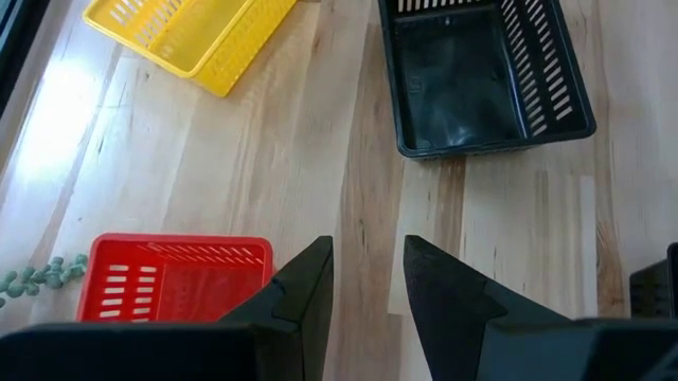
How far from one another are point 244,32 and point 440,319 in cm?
25.6

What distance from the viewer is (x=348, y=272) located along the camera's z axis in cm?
24.4

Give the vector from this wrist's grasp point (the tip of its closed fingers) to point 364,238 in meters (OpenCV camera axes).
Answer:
(0.007, 0.013, 0.140)

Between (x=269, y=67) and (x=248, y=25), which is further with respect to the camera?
(x=269, y=67)

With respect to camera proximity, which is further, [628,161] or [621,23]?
[621,23]

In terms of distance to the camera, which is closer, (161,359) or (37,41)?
(161,359)

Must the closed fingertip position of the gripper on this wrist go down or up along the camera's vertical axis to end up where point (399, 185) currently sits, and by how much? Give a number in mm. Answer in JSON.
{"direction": "up", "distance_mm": 25}

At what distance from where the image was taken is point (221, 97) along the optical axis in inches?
11.47

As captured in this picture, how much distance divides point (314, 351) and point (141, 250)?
0.20 m

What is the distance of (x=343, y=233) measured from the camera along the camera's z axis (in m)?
0.25

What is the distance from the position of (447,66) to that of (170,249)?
0.810 ft

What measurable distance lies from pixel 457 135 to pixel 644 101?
5.50 inches

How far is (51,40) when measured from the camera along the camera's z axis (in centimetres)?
33.0

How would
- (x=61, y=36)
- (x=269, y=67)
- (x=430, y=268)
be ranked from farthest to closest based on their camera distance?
1. (x=61, y=36)
2. (x=269, y=67)
3. (x=430, y=268)

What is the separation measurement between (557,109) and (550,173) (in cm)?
4.9

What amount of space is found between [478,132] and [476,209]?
0.06 meters

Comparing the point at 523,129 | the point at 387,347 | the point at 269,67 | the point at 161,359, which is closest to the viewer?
the point at 161,359

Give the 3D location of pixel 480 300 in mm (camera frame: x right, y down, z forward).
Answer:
(27, 21, 66)

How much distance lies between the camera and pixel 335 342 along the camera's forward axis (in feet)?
0.77

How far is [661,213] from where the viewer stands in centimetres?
23.1

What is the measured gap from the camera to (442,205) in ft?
0.82

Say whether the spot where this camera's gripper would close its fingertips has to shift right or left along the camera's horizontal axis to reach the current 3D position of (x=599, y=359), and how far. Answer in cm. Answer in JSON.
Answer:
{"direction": "right", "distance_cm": 1.8}

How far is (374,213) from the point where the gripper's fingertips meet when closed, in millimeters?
144

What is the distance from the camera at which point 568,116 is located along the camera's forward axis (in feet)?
0.69

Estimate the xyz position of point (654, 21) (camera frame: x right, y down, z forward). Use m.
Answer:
(0.245, -0.135, 0.266)

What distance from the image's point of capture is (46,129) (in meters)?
0.30

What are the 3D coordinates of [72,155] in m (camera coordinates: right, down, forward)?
(-0.234, -0.034, 0.295)
